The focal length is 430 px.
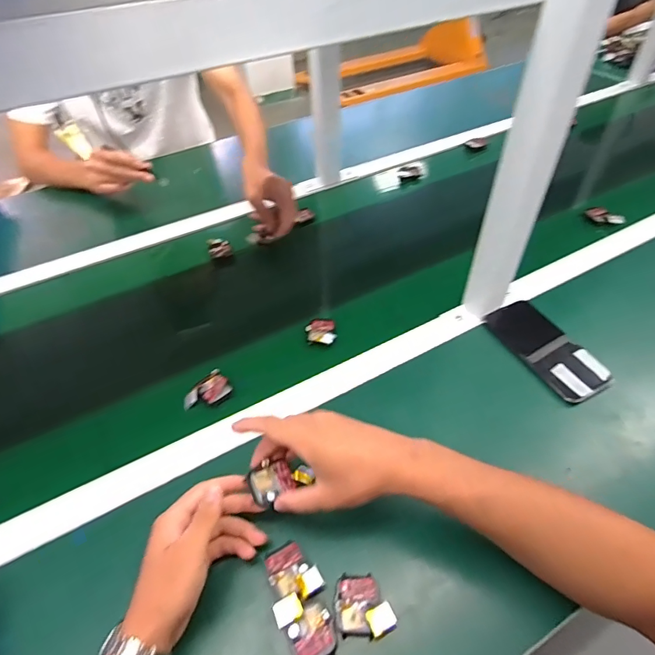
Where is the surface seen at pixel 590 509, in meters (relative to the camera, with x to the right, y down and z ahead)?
(0.204, 0.141, 0.337)

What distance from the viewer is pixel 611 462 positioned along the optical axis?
1.558 feet

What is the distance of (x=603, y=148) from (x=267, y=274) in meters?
1.120

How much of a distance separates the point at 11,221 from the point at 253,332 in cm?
50.9

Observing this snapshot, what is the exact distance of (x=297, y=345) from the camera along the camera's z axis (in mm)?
587

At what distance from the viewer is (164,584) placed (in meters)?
0.334

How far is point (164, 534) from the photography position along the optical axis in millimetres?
361

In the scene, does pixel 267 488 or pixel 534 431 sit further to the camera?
pixel 534 431

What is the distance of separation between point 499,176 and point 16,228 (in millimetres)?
863

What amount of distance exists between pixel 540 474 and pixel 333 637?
0.288 metres

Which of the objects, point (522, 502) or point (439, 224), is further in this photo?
point (439, 224)

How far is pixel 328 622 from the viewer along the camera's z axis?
36.6cm

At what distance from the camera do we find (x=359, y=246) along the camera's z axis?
914 millimetres

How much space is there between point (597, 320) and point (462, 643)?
0.518 metres

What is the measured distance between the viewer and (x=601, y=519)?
0.329 metres

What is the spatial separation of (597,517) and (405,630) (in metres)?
0.185

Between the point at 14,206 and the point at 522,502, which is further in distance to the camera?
the point at 14,206

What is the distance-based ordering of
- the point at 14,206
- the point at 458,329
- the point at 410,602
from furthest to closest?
the point at 14,206
the point at 458,329
the point at 410,602

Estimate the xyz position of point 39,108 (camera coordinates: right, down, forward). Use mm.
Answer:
(-598, -456, 902)

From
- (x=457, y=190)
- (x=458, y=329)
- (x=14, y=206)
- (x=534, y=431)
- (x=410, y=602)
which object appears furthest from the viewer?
(x=14, y=206)

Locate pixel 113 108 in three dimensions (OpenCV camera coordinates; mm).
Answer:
(-463, -475, 941)

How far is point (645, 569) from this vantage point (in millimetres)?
307

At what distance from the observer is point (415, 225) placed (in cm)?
84.9
